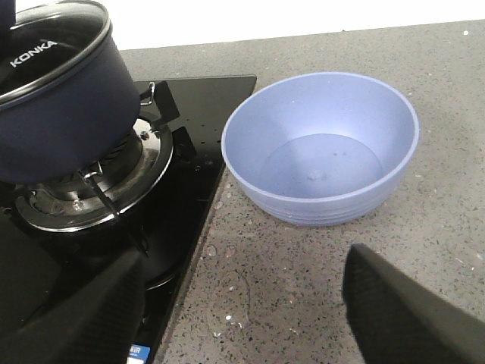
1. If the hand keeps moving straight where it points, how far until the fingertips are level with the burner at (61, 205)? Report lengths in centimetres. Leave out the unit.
24.1
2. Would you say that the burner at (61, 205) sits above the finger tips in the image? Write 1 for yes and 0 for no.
1
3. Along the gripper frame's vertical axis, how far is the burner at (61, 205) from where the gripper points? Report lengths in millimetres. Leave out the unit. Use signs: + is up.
-88
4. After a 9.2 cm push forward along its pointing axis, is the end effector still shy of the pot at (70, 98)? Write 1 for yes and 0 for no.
1
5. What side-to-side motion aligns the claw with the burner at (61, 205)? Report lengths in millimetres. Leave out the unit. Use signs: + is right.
-180
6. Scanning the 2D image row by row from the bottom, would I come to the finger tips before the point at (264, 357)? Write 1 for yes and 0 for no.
0
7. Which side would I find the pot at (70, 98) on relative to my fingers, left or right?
left
